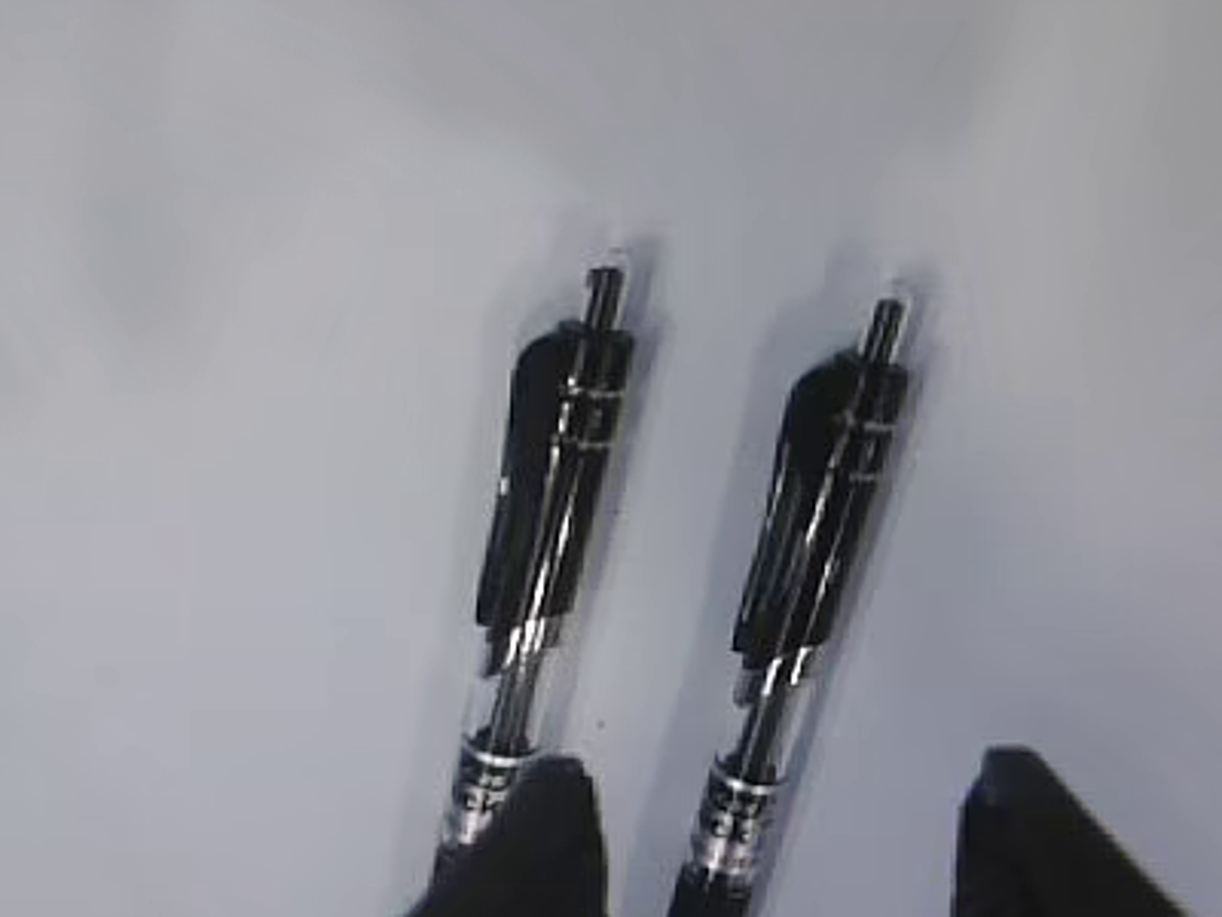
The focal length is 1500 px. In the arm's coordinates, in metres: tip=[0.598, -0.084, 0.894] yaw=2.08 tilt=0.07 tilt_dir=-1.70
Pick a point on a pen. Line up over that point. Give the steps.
Pen: pixel (841, 417)
Spot straight below the gripper: (793, 406)
Error right in the image ~ 0.007 m
Error up in the image ~ -0.002 m
Image right, in the arm's axes = (cos(yaw), sin(yaw)) = (cos(2.08), sin(2.08)) = (-0.487, 0.873)
Image up, in the arm's axes = (-sin(yaw), cos(yaw)) = (-0.873, -0.487)
Move = error right * image right + error up * image up = 0.007 * (-0.487, 0.873) + (-0.002) * (-0.873, -0.487) = (-0.002, 0.007) m
Target = tip + move = (0.598, -0.084) + (-0.002, 0.007) = (0.596, -0.077) m
Length of the move = sqrt((-0.002)**2 + 0.007**2) = 0.007 m
Lined up already (within 0.02 m)? 0.007 < 0.02, so yes
